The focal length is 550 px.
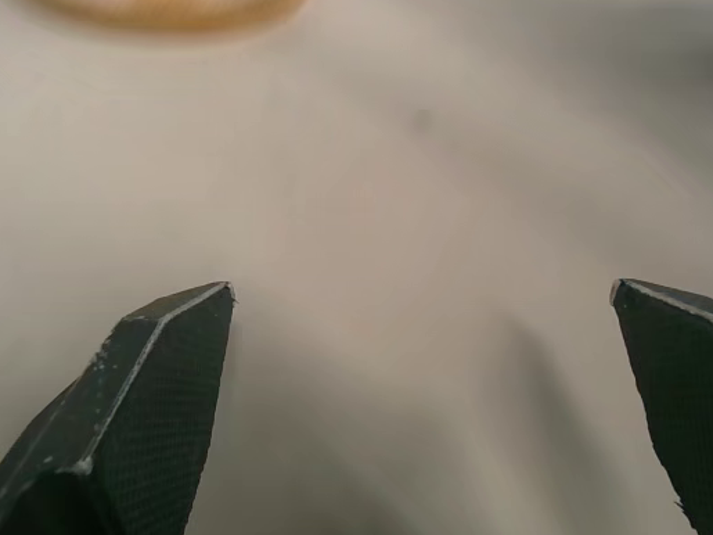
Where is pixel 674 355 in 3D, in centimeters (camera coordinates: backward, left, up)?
(-7.9, -4.7, -1.3)

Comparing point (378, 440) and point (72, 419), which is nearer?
point (72, 419)

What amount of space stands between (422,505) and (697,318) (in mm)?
56

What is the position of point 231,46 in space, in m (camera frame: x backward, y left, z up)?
(-0.208, 0.047, 0.083)

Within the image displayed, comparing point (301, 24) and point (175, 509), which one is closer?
point (175, 509)

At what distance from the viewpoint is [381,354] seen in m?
0.118

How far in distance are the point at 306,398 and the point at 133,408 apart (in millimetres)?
46

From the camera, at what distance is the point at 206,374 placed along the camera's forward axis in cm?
8.7

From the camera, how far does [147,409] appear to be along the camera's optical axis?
0.068 metres

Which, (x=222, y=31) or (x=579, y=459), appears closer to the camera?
(x=579, y=459)

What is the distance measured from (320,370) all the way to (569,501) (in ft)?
0.175

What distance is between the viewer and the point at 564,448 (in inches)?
4.23

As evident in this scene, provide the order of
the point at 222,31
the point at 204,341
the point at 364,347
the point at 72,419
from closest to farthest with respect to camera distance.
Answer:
the point at 72,419, the point at 204,341, the point at 364,347, the point at 222,31

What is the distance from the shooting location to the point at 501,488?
102 mm

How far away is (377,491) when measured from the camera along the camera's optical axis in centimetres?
9.9

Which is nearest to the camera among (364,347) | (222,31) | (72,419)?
(72,419)

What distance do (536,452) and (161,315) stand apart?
7.5 cm

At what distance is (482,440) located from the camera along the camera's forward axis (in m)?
0.108

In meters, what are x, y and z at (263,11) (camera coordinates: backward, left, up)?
(-0.219, 0.037, 0.102)

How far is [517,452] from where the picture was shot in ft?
0.351

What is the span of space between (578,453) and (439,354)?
0.034m

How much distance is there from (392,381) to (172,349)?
2.04 inches

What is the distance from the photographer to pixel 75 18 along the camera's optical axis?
209 mm
